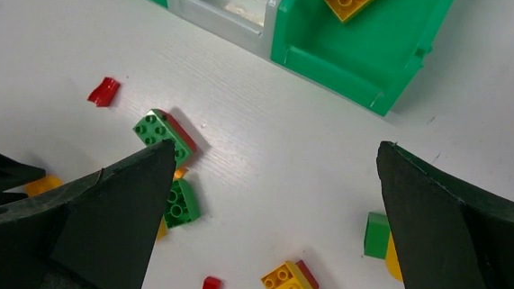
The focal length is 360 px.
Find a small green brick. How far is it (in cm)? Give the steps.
Pixel: (376, 236)
Edge pixels: (373, 257), (381, 214)
Size in the image = √((381 - 373)² + (257 - 214)²) = 44 px
Physical size ≈ 3.9 cm
Depth = focal length · physical size / size in the image = 360 · 3.9 / 44 = 31.9 cm
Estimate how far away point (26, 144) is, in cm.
43.3
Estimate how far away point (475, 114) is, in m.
0.332
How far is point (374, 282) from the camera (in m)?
0.349
